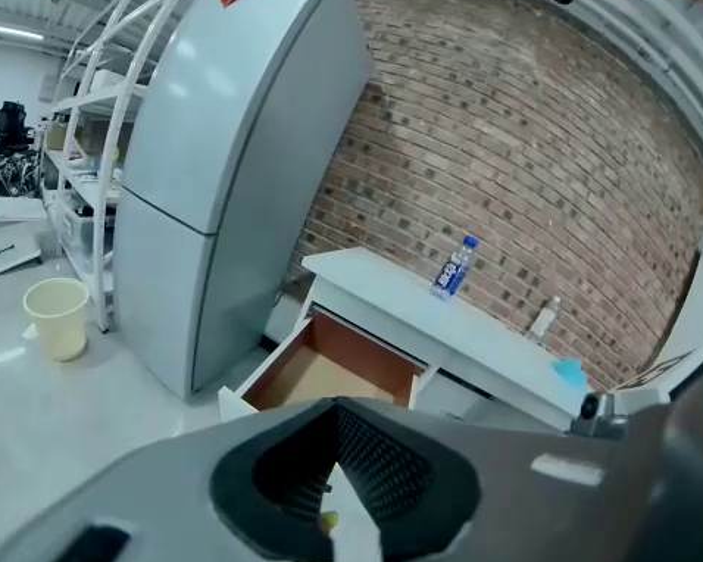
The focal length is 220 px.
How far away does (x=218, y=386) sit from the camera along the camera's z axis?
0.79 metres

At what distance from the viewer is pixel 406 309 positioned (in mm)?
420

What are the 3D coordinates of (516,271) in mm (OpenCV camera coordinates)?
(705, -47, 847)

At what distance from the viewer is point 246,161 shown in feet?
1.52

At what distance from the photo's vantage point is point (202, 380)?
2.308 ft

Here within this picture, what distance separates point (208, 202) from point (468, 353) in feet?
2.03

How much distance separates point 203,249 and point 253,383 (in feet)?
1.14

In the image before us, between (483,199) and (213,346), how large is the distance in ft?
3.92

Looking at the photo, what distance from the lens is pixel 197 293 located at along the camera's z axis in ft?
1.67

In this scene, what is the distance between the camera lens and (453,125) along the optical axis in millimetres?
796

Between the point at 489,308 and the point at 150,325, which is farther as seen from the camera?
the point at 489,308

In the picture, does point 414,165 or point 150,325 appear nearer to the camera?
point 150,325

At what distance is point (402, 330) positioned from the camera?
0.45 metres

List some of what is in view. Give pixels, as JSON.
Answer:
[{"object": "red brick wall", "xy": [515, 140]}]

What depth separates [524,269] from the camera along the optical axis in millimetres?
837

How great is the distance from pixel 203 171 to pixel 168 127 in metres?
0.22

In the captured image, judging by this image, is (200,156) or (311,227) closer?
(200,156)

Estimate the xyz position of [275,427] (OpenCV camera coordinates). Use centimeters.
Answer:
(-2.9, 5.9, 7.5)
